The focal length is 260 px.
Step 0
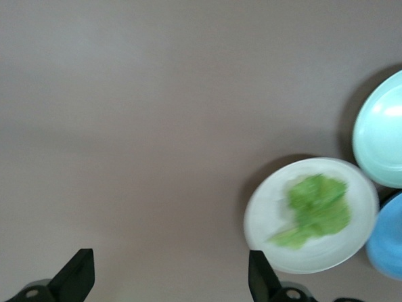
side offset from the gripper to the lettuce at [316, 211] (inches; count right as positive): 9.4
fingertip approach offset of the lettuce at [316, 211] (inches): 11.8
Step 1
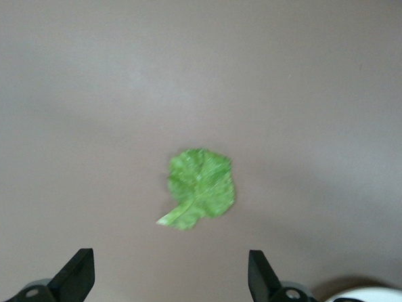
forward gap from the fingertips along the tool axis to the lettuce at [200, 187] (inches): 11.8
